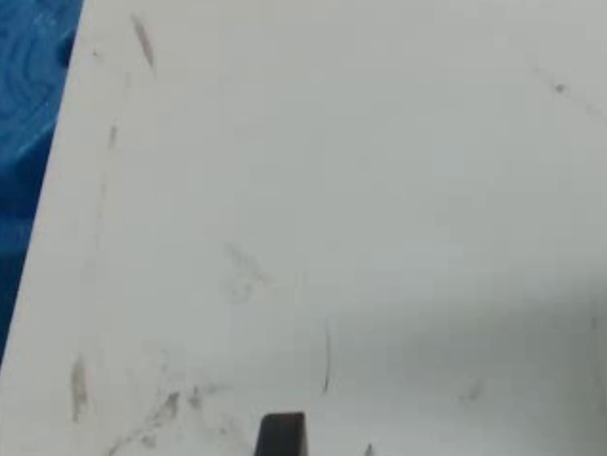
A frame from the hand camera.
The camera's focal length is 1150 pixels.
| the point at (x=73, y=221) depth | 16.9 inches |
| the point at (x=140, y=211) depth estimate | 16.6 inches |
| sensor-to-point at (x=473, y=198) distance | 14.6 inches |
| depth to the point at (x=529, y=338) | 13.2 inches |
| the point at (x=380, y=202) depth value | 15.2 inches |
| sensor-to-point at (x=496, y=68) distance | 15.8 inches |
